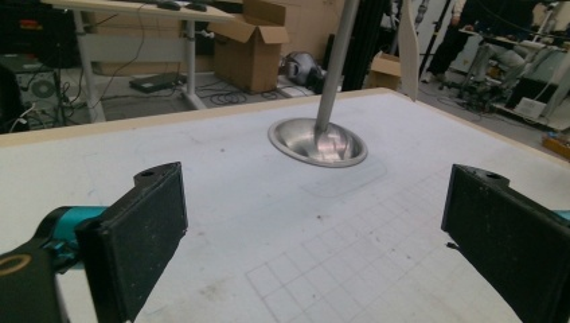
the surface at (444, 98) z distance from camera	317.0 cm
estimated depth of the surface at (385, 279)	24.2 cm
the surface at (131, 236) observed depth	6.3 cm
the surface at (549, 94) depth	280.3 cm
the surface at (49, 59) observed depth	207.0 cm
